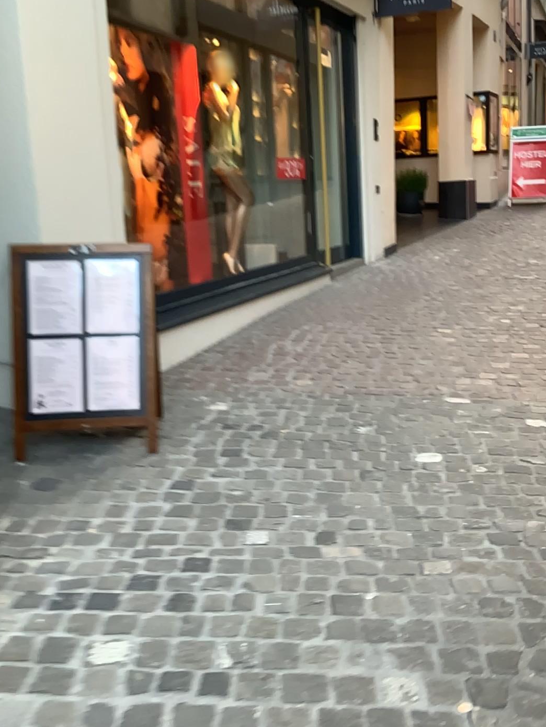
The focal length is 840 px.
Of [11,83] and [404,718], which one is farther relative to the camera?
[11,83]

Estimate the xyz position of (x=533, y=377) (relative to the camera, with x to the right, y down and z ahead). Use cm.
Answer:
(133, 7, 422)

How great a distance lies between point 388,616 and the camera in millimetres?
2249

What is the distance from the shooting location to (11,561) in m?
2.55

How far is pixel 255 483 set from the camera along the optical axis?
310cm

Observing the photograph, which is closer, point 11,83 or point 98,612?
point 98,612

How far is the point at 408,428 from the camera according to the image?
3.60 m

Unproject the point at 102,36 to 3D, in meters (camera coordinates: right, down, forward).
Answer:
(-0.81, -1.55, 3.93)

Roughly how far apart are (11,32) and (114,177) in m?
0.82

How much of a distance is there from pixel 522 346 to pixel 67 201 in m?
2.64

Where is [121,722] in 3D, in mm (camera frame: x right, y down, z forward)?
(-327, 777, 1890)

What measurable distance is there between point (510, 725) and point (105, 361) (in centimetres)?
210

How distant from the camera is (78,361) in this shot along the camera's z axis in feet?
11.1

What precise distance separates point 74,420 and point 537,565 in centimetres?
184

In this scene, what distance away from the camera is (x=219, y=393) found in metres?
4.17

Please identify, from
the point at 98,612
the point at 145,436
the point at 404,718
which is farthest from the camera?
the point at 145,436

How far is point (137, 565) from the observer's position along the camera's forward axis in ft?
8.25

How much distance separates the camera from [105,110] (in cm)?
401

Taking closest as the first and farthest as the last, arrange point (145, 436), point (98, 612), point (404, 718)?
point (404, 718) → point (98, 612) → point (145, 436)

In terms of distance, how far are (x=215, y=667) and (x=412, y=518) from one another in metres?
0.96

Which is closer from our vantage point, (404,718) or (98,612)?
(404,718)

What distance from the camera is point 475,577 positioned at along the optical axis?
2418mm

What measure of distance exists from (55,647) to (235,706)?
0.50 m
